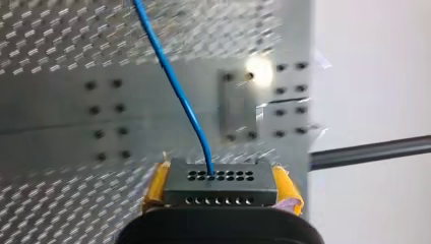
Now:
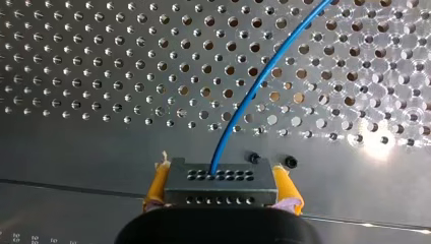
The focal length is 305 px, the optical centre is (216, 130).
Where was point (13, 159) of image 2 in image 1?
out of view
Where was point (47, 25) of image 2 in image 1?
out of view
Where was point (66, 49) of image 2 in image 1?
out of view
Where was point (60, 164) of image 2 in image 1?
out of view
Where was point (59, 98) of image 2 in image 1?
out of view
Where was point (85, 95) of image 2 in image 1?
out of view
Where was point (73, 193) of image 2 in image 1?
out of view
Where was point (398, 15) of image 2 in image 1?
out of view
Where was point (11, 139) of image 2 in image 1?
out of view
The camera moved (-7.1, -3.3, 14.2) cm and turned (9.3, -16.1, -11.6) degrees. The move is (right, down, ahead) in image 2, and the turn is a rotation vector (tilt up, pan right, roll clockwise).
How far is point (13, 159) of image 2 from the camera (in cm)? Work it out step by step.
Same point in image 1: out of view, so can't triangulate
Estimated depth: about 29.8 cm
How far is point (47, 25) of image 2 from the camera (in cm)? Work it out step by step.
Same point in image 1: out of view, so can't triangulate
Estimated depth: about 28.4 cm
